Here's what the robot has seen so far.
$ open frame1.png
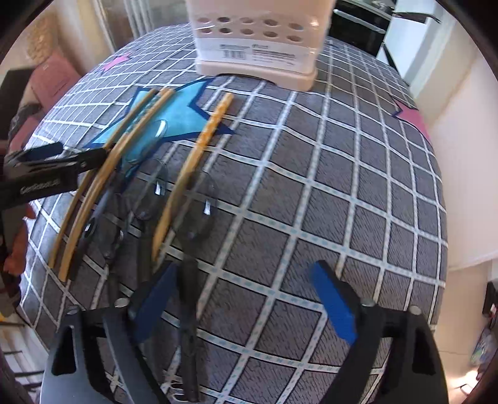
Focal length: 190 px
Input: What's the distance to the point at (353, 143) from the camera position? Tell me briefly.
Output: Roughly 15.5 cm.
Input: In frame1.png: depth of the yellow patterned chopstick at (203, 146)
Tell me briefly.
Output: Roughly 14.7 cm.
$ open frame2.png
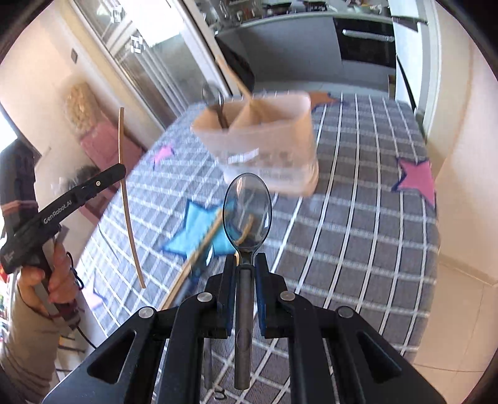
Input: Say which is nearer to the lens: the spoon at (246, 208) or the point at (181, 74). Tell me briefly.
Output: Going with the spoon at (246, 208).
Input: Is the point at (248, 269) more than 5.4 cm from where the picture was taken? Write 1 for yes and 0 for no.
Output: 1
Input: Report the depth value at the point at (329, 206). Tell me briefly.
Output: 24.9 cm, roughly.
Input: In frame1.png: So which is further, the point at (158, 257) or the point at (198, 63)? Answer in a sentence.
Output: The more distant is the point at (198, 63).
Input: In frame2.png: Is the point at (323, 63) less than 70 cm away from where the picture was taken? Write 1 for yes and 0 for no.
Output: 0
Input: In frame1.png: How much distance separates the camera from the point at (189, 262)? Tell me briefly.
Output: Roughly 11.7 cm from the viewpoint.
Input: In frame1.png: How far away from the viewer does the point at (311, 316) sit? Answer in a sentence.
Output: I'd say 10.5 cm.
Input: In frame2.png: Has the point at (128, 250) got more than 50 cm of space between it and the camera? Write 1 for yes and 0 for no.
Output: 0
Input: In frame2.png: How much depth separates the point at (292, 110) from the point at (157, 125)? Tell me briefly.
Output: 86.7 cm, approximately.
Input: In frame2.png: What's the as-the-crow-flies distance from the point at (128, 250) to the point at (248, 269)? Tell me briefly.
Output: roughly 35.1 cm
